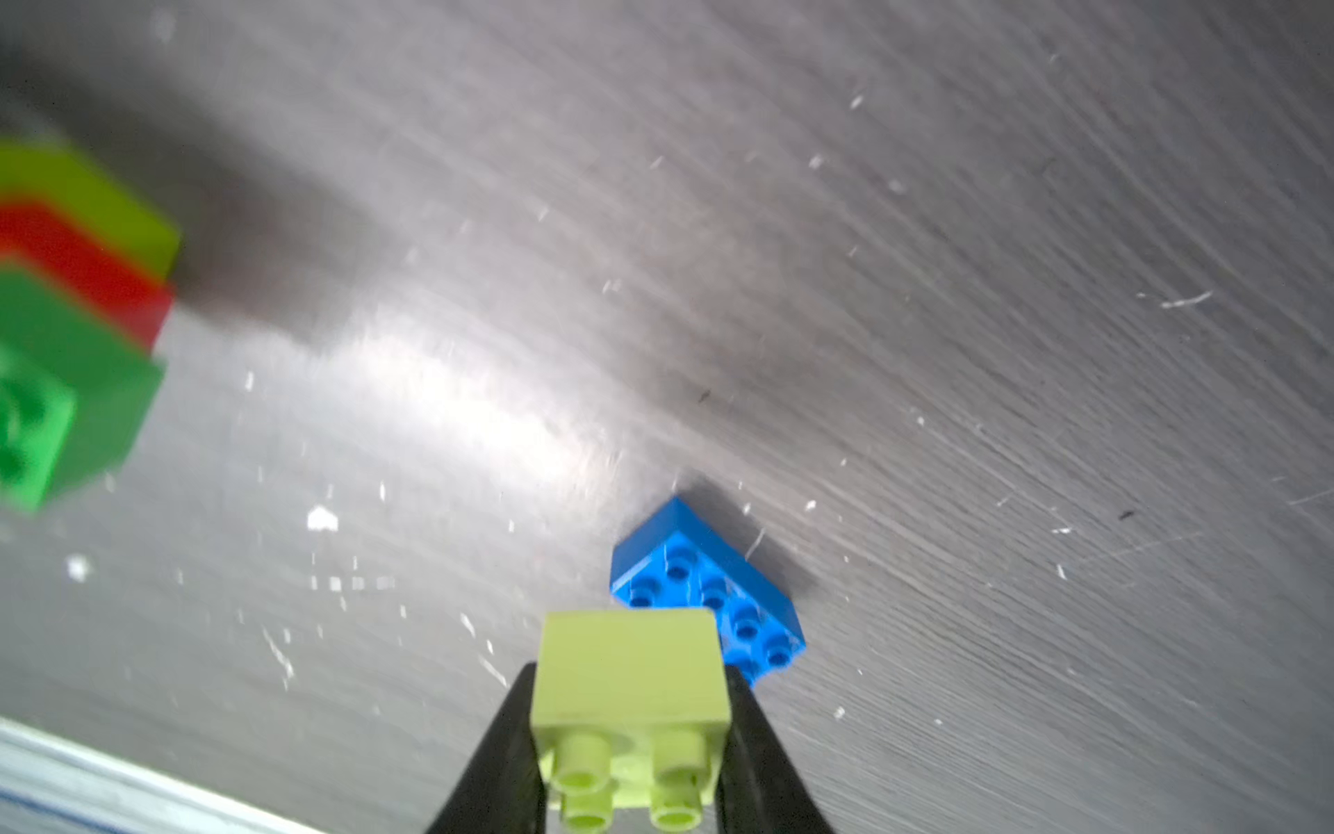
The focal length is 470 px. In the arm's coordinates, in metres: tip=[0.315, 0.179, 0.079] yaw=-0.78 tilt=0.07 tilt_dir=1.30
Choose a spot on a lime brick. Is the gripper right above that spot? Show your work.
Lime brick: pixel (629, 648)
Spot straight below the gripper: (645, 687)
Gap right in the picture ≈ -0.003 m
Gap up in the picture ≈ 0.014 m
Picture right, in the arm's axes = (cos(yaw), sin(yaw)) = (cos(-0.78), sin(-0.78)) = (0.711, -0.703)
Picture up, in the arm's axes = (-sin(yaw), cos(yaw)) = (0.703, 0.711)
Move = gap right * picture right + gap up * picture up = -0.003 * (0.711, -0.703) + 0.014 * (0.703, 0.711) = (0.008, 0.012) m
Goal = tip + move = (0.315, 0.179) + (0.008, 0.012) = (0.323, 0.191) m
Length of the move = sqrt(0.008^2 + 0.012^2) = 0.014 m
Lined up (within 0.02 m)? 0.014 < 0.02, so yes
